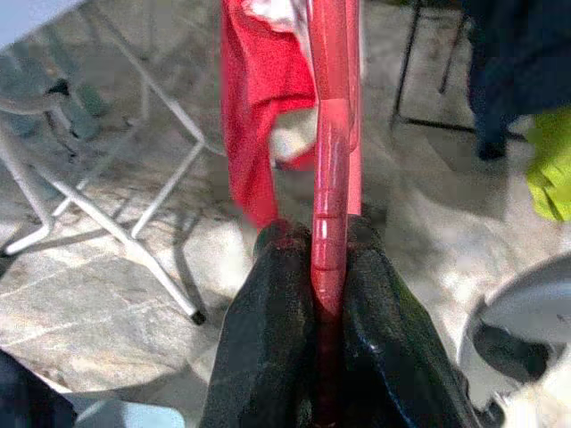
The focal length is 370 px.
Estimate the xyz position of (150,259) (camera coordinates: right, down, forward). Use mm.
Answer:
(-303, 102, 799)

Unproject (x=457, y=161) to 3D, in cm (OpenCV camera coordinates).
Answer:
(49.9, -15.3, 105.4)

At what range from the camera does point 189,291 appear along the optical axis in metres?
0.865

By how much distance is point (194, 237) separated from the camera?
0.944 m

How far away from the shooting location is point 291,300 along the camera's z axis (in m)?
0.062

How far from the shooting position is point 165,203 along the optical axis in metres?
1.010

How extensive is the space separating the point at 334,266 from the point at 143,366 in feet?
2.780

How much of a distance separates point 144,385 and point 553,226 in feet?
3.475

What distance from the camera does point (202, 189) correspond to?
3.386ft

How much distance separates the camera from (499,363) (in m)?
0.433

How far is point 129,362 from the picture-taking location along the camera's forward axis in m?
0.786

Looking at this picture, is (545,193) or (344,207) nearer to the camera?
(344,207)

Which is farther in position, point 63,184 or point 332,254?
point 63,184

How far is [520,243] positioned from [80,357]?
3.530ft

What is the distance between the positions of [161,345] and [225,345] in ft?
2.732

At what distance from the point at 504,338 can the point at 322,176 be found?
454 millimetres

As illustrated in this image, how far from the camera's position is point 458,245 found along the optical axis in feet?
2.953

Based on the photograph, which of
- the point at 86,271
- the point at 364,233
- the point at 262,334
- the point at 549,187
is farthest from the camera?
the point at 86,271

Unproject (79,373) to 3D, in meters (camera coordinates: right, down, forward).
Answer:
(-0.449, 0.346, 0.781)

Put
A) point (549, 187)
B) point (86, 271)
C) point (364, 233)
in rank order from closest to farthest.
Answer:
point (364, 233) → point (549, 187) → point (86, 271)

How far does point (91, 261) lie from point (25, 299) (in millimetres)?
167

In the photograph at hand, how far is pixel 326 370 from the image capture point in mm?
65

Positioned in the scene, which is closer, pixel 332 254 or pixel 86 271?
pixel 332 254
